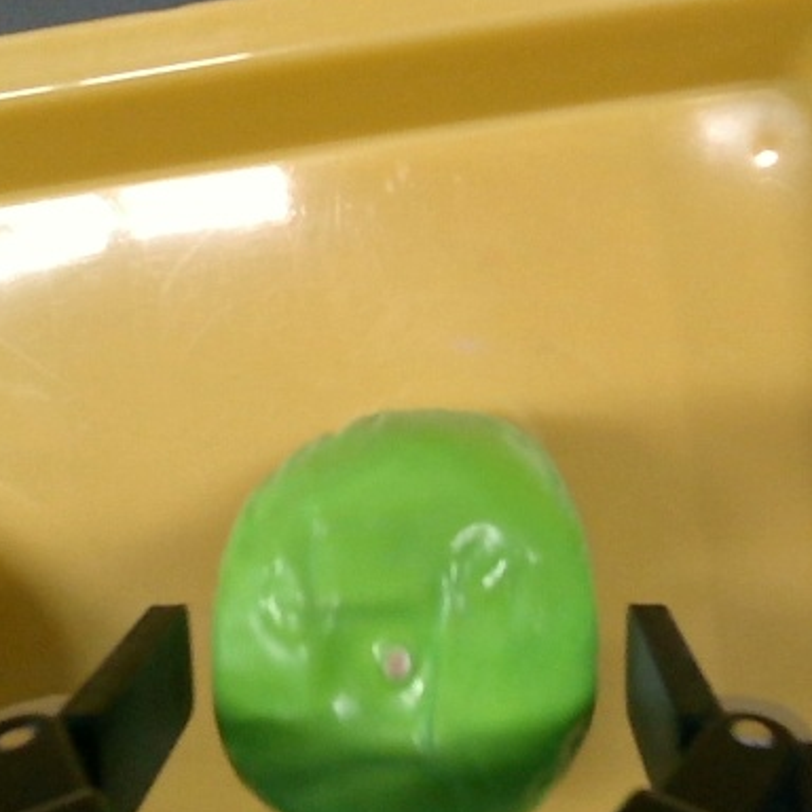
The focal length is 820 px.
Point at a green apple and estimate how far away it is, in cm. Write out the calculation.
Pixel: (400, 620)
Opposite edges: (214, 633), (597, 633)
Size in the image = 597 - 214 = 383 px
Actual size ~ 6.0 cm
Depth = focal length * actual size / size in the image = 820 * 6.0 / 383 = 12.8 cm
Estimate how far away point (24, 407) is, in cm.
18.2
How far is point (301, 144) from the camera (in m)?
0.181
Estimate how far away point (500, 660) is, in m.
0.122
